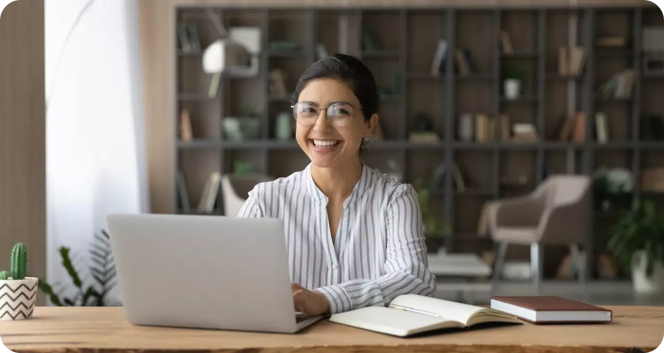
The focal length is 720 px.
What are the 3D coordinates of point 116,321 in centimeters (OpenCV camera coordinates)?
(-41, 27, 137)

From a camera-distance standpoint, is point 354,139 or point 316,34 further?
point 316,34

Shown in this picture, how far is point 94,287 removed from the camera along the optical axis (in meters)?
4.86

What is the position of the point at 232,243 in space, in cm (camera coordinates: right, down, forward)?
(-17, 11, 121)

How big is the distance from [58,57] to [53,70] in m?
0.11

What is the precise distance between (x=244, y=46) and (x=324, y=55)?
1.26 metres

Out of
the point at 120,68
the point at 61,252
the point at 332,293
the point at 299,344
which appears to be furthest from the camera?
the point at 120,68

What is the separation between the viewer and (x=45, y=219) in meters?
3.17

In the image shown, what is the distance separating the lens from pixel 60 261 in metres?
4.56

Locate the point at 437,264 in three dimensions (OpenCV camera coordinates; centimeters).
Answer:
(70, 58, 478)

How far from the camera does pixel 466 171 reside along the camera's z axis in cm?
676

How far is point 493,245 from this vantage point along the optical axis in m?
6.75

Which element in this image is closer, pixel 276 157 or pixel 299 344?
pixel 299 344

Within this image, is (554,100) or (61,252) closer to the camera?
(61,252)

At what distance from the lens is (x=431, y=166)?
677 cm

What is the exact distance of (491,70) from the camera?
22.1 feet

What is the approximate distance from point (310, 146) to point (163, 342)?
2.41 feet

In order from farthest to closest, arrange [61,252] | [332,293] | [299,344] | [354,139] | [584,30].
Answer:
[584,30]
[61,252]
[354,139]
[332,293]
[299,344]

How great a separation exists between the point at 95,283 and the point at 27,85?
2.23 meters

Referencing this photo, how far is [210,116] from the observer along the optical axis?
6785 mm

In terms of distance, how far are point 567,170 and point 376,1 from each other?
7.73 ft

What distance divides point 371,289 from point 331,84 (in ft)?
1.81

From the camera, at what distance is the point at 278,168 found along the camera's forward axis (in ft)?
22.3
